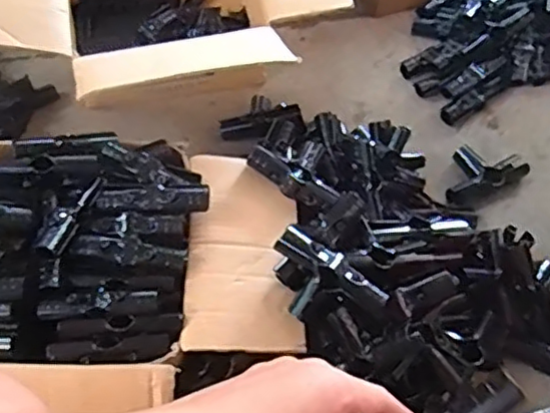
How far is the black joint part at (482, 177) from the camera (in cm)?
98.2
